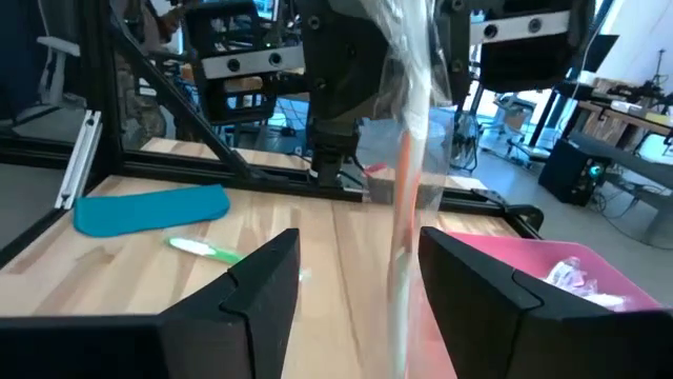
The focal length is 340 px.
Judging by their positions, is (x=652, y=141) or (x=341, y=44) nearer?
(x=341, y=44)

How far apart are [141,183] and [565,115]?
4.544 metres

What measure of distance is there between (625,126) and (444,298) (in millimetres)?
4057

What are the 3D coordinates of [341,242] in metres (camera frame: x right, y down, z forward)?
(0.010, 0.080, 0.510)

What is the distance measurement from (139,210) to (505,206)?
641mm

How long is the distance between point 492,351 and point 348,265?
40.3 centimetres

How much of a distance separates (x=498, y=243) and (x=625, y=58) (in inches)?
210.19

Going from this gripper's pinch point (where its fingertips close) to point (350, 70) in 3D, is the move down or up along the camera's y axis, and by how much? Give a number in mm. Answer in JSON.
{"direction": "up", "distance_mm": 70}

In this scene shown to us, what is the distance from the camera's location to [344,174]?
0.631 m

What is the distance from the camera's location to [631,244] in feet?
8.626

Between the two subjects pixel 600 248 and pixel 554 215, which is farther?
pixel 554 215

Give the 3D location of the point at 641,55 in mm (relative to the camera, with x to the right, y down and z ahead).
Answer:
(3770, -1627, 4175)

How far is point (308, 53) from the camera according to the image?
15.0 centimetres

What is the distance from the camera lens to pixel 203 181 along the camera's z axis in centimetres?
58.9

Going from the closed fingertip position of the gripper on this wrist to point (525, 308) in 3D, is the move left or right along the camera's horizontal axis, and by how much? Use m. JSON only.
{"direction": "right", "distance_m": 0.023}

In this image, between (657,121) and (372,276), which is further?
(657,121)

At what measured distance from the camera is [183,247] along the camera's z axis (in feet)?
1.427

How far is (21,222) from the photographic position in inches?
16.62

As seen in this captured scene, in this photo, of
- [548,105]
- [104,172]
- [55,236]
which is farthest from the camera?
[548,105]

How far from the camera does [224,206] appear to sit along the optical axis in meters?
0.530

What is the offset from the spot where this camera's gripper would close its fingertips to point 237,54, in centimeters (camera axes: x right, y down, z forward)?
(-5.7, -8.2, 5.3)

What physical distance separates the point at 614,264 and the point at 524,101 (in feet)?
8.811

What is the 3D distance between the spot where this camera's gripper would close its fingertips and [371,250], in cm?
40.6

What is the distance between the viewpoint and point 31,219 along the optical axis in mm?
432

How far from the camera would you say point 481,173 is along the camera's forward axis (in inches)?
138.23

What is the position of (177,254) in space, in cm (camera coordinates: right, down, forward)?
(-19.5, 8.2, 42.4)

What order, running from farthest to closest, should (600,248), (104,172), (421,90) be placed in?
(600,248)
(104,172)
(421,90)
